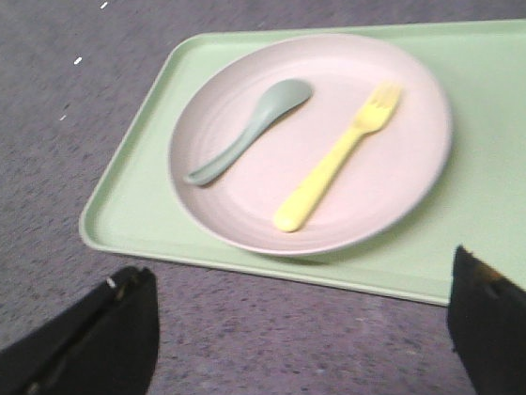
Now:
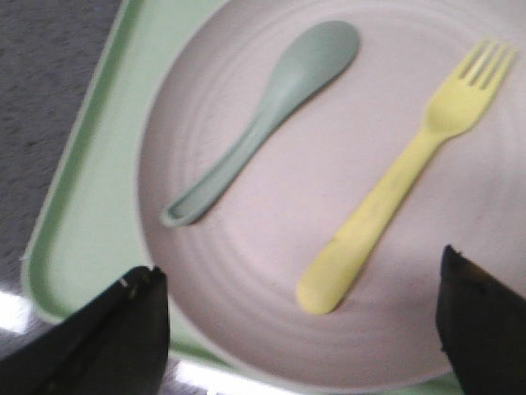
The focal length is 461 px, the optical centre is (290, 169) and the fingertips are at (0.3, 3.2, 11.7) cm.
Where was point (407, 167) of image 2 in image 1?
[342, 147]
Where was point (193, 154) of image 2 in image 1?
[205, 151]
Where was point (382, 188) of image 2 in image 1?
[327, 157]
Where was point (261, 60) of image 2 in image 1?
[250, 102]
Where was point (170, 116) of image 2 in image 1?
[191, 126]
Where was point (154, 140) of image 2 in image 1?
[180, 138]
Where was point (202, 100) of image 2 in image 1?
[211, 121]
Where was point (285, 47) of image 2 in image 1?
[264, 92]
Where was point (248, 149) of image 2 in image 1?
[242, 146]
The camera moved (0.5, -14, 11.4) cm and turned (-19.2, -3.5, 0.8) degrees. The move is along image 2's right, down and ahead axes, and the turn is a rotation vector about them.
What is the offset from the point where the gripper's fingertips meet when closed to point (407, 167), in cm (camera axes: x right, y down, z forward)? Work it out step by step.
In image 1: (342, 147)
Lens distortion: small
Corrected for the turn = (342, 147) rotated by (19.2, 3.5, -0.8) degrees = (375, -19)
Disparity in y = -19 − 167 = -186 px
Pixels from centre = -19 − 169 = -188 px
Depth = (focal length × move down − pixels from centre × move ahead) / disparity = (461 × (-14) − (-188) × 11.4) / (-186) = (-6454 − (-2143.2)) / (-186) = -4310.8 / (-186) = 23.2 cm
Right of the camera = (x − centre x) × depth / focal length = (407 − 290) × 23.2 / 461 = 5.9 cm
Down from the camera = (y − centre y) × depth / focal length = (167 − 169) × 23.2 / 461 = -0.1 cm
From the fingertips = (right, down, depth) − fingertips = (5.9, -0.1, 23.2) − (0.3, 3.2, 11.7) = (5.6, -3.3, 11.5) cm
Between the fingers? no
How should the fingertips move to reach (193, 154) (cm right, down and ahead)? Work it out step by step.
In image 1: (205, 151)
Lens distortion: small
Corrected for the turn = (205, 151) rotated by (19.2, 3.5, -0.8) degrees = (228, -10)
Disparity in y = -10 − 154 = -164 px
Pixels from centre = -10 − 169 = -179 px
Depth = (focal length × move down − pixels from centre × move ahead) / disparity = (461 × (-14) − (-179) × 11.4) / (-164) = (-6454 − (-2040.6)) / (-164) = -4413.4 / (-164) = 26.9 cm
Right of the camera = (x − centre x) × depth / focal length = (193 − 290) × 26.9 / 461 = -5.7 cm
Down from the camera = (y − centre y) × depth / focal length = (154 − 169) × 26.9 / 461 = -0.9 cm
From the fingertips = (right, down, depth) − fingertips = (-5.7, -0.9, 26.9) − (0.3, 3.2, 11.7) = (-6.0, -4.1, 15.2) cm
Between the fingers? no
